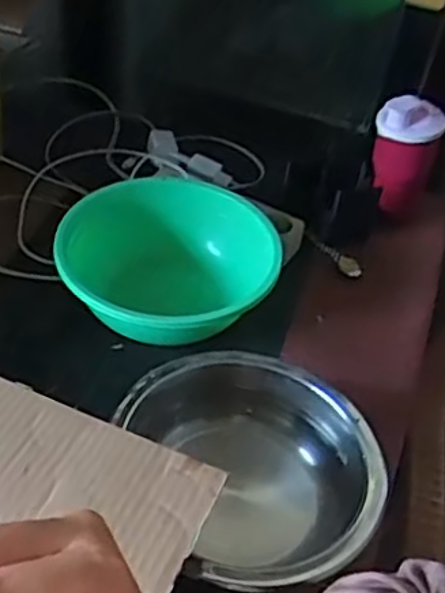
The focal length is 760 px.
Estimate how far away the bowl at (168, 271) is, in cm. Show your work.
Edge pixels: (54, 261), (282, 261)
Real size: about 24.4 cm
Size in the image = 282 - 54 = 228 px
Distance from the camera = focal length * real size / size in the image = 760 * 24.4 / 228 = 81.3 cm
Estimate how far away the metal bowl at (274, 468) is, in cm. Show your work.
Edge pixels: (113, 423), (368, 423)
Real size: about 22.0 cm
Size in the image = 368 - 113 = 255 px
Distance from the camera = focal length * real size / size in the image = 760 * 22.0 / 255 = 65.6 cm
